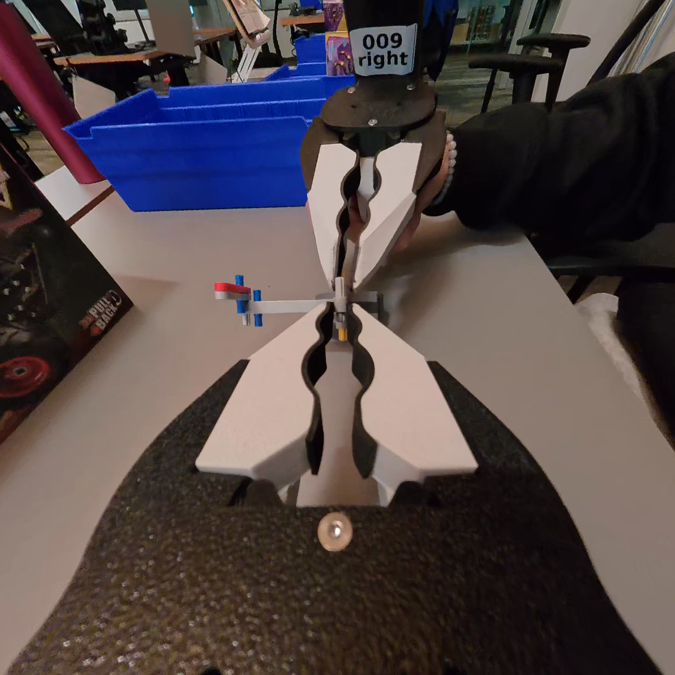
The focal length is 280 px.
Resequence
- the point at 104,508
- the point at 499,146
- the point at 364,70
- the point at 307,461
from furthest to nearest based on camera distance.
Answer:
the point at 499,146 → the point at 364,70 → the point at 104,508 → the point at 307,461

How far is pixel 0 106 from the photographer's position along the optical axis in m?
1.404

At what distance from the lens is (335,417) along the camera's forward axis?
0.193m

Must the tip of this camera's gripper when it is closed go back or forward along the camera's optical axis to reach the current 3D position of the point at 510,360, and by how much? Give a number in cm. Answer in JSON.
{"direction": "forward", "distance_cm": 6.0}

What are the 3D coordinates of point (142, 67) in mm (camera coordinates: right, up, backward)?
(-1698, 2357, -2471)

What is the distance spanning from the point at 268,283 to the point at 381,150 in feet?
0.514

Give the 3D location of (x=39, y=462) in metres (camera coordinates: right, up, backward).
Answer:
(-0.194, -0.082, -0.185)

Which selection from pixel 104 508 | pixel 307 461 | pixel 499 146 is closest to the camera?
pixel 307 461

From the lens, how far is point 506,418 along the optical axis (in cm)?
18.5

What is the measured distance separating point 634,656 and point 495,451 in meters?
0.033

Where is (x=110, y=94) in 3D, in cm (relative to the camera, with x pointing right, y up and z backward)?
(-187.6, 200.6, -233.7)

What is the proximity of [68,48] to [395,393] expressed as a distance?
4.063 meters

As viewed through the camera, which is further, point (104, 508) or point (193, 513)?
point (104, 508)

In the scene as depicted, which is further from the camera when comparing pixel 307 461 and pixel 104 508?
pixel 104 508

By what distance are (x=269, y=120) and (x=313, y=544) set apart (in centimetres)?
37.6

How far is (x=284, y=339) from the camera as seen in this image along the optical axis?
107 millimetres

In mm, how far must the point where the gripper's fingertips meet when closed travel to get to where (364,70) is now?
173

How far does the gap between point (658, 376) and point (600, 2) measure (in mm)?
4225

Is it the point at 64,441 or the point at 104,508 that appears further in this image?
the point at 64,441

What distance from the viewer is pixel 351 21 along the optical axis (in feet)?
0.541

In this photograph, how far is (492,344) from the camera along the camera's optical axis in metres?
0.224

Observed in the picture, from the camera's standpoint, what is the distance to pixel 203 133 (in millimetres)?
317

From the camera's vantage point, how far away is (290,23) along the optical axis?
2.034m

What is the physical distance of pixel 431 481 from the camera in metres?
0.062

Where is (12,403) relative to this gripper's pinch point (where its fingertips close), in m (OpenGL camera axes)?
(-0.225, -0.060, -0.043)

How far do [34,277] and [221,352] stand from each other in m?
0.133

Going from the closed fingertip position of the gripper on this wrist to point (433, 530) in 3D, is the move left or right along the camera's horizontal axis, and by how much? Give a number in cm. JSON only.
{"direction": "right", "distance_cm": 1.7}
